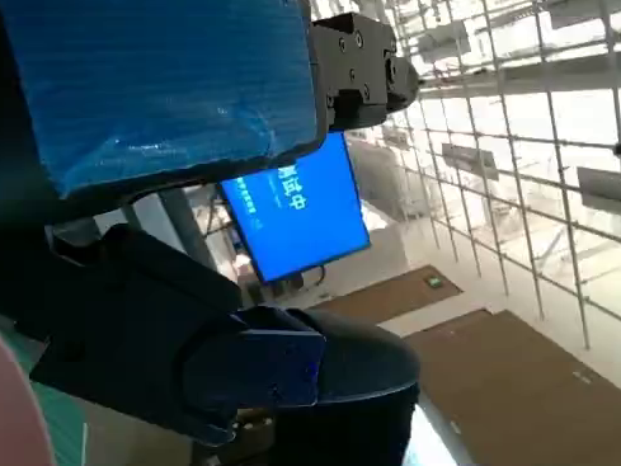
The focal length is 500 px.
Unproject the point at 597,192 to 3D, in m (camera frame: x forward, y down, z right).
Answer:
(3.036, -0.254, 1.793)

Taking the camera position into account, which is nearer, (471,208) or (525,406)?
(525,406)

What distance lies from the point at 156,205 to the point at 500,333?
2857 mm

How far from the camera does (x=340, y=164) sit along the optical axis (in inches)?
51.73

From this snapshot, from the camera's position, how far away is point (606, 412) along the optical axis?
2.462m

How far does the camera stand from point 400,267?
183.51 inches

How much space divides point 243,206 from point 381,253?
3470 millimetres

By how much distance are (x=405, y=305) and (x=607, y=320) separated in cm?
145.0

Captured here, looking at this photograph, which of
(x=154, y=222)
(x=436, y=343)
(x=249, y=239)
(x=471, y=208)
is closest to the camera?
(x=154, y=222)

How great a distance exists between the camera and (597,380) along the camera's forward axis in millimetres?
2679

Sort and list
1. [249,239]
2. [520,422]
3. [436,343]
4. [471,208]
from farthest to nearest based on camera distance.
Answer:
[471,208] → [436,343] → [520,422] → [249,239]

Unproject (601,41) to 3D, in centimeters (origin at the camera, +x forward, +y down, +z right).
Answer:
(259.3, -102.0, 154.6)

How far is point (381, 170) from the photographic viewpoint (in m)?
5.122

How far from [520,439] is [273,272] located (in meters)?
1.799

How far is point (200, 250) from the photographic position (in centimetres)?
122.5

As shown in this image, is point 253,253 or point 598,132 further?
point 598,132

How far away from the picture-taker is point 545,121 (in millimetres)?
3314

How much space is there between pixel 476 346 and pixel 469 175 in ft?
5.886

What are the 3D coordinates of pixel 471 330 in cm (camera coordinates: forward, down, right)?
(341.7, 68.2, 112.5)

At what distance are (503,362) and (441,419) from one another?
57.0 cm

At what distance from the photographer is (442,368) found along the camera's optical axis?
3118mm

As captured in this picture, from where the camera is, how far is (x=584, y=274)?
3.354 m

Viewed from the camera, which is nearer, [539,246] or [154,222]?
[154,222]
